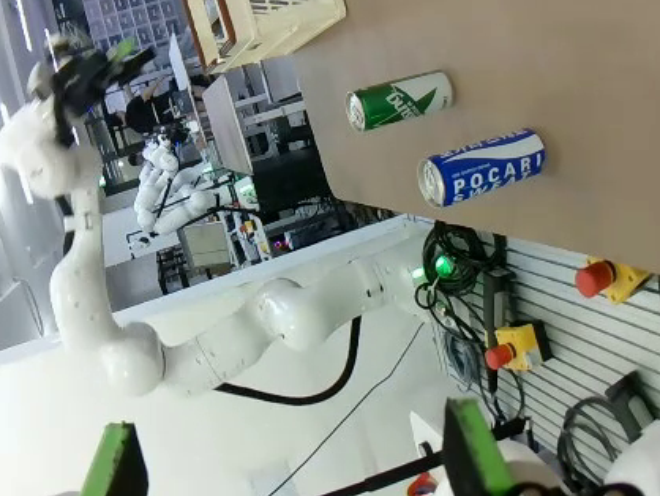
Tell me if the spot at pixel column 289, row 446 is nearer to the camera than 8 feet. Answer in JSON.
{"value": true}

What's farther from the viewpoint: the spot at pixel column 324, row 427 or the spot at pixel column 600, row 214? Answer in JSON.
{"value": "spot at pixel column 324, row 427"}

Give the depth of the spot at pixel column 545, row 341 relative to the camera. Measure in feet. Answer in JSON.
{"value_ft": 3.0}

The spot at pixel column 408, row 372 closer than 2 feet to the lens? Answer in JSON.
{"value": false}

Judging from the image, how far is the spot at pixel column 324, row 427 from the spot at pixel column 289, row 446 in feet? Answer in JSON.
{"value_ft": 0.4}

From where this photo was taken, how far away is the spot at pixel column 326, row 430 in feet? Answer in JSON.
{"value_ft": 5.3}

